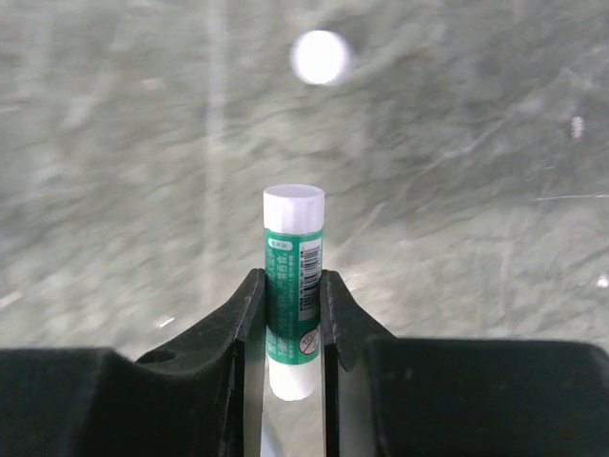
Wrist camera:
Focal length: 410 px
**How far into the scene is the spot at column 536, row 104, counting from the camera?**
The distance from the camera to the spot at column 536, row 104 is 161 millimetres.

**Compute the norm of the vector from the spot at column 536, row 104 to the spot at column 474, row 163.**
Measured in 3D, the distance from the spot at column 536, row 104 to the spot at column 474, row 163 is 32 millimetres.

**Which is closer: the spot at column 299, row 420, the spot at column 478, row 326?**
Looking at the spot at column 299, row 420 and the spot at column 478, row 326, what sits nearer the lens is the spot at column 478, row 326.

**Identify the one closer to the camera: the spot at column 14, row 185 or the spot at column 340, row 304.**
Checking the spot at column 14, row 185 against the spot at column 340, row 304, the one with less depth is the spot at column 340, row 304.

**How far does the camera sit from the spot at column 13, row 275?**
The distance from the camera to the spot at column 13, row 275 is 261 millimetres.

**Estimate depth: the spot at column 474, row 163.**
The z-distance from the camera to the spot at column 474, row 163 is 174 millimetres.

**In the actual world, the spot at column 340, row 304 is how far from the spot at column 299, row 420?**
distance from the spot at column 340, row 304 to the spot at column 299, row 420 is roughly 159 millimetres

